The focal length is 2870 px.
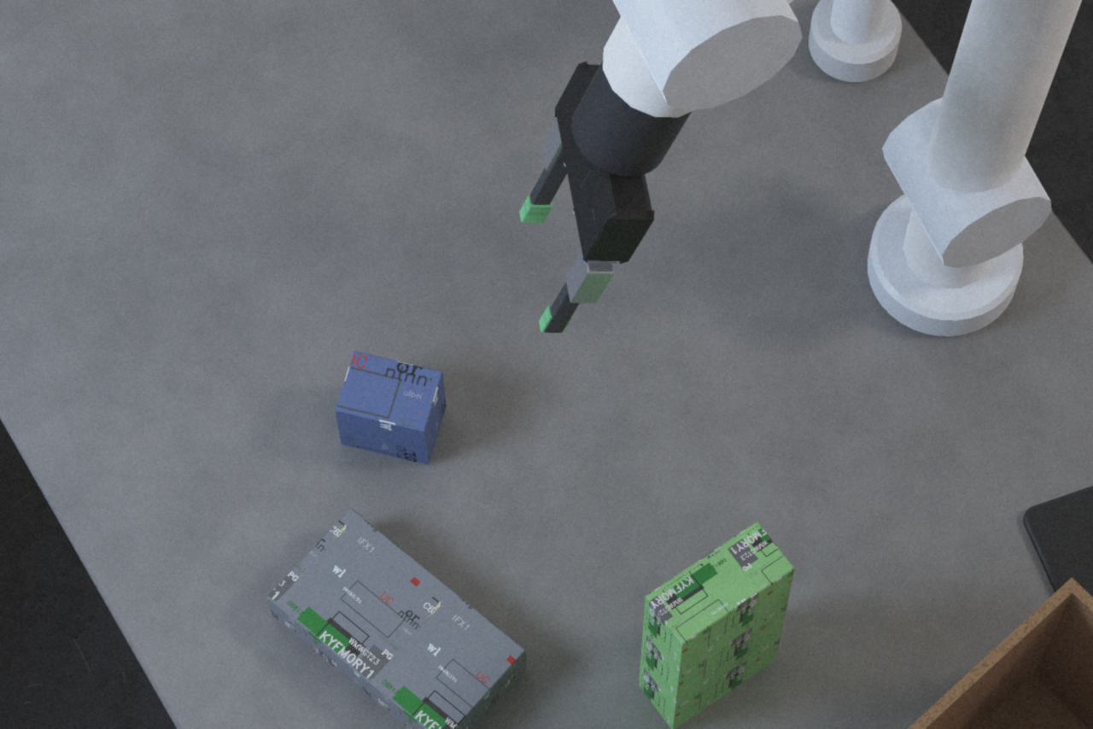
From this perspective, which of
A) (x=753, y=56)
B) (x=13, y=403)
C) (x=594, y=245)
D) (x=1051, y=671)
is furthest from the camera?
(x=13, y=403)

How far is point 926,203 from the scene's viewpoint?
1.964m

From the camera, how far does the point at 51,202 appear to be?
2.146m

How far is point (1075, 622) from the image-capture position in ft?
6.107

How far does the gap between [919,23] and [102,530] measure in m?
1.261

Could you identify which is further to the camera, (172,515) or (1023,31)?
(172,515)

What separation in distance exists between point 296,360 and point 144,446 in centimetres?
12.7

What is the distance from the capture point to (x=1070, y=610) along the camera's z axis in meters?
1.855

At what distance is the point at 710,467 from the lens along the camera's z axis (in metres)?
2.054

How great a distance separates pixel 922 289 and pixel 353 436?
1.391 ft

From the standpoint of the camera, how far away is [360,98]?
2.181 metres

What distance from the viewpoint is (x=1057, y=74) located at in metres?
2.946

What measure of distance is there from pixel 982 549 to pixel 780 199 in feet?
1.017

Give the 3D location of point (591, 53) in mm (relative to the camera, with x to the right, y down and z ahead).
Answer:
(34, -238, 2196)

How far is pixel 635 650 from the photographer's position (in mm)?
1997

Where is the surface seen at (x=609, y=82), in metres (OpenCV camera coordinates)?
(0.036, -0.160, 1.628)

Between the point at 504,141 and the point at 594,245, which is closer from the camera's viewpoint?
the point at 594,245
